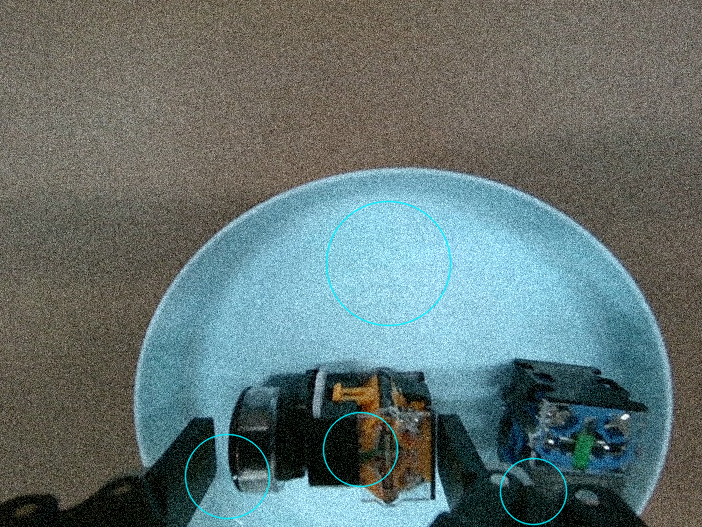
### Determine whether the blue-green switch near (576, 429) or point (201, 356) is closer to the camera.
the blue-green switch near (576, 429)

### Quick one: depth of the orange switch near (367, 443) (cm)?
about 13.3 cm

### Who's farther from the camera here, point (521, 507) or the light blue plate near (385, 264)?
the light blue plate near (385, 264)

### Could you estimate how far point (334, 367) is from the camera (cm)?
about 15.8 cm

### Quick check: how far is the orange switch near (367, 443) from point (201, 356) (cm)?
about 6.8 cm

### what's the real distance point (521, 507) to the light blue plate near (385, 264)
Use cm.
about 8.0 cm

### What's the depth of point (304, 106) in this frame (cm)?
about 13.9 cm

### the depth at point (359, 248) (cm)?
about 14.5 cm

